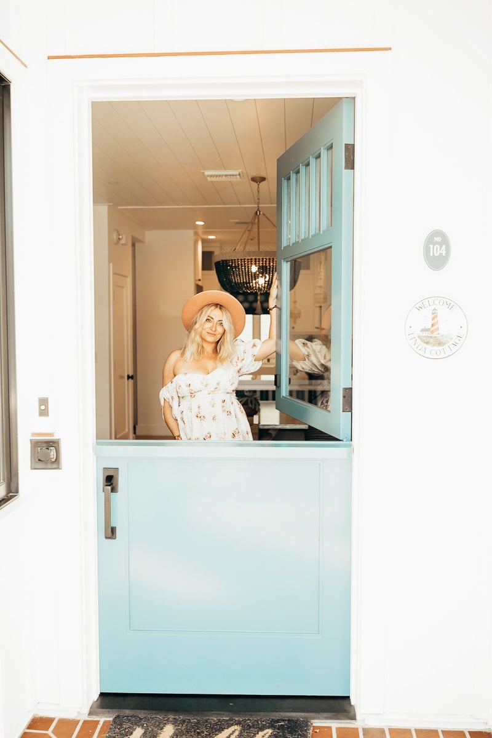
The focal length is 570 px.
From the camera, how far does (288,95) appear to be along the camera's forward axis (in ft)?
6.67

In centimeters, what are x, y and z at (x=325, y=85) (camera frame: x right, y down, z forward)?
(27, -97, 196)

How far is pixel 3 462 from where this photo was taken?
6.56 feet

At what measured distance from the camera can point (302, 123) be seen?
3455mm

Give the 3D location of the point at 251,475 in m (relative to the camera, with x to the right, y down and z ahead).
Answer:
(0.02, 0.40, 2.15)

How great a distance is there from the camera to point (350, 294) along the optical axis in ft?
6.91

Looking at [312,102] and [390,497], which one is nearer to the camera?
[390,497]

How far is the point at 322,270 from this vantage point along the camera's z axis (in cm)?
232

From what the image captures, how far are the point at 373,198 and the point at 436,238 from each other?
0.25 metres

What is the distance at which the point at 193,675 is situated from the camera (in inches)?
85.4

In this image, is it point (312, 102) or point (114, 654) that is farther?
point (312, 102)

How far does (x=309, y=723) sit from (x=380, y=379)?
4.08ft

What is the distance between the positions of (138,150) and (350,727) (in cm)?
361

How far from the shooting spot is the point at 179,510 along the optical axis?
2168 mm

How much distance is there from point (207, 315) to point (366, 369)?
1.19 m

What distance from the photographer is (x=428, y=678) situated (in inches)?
79.6

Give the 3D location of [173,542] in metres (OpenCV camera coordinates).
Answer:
(-0.28, 0.66, 2.17)

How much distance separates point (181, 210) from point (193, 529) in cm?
458

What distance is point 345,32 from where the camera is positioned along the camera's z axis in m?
1.89

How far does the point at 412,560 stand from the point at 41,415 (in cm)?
140
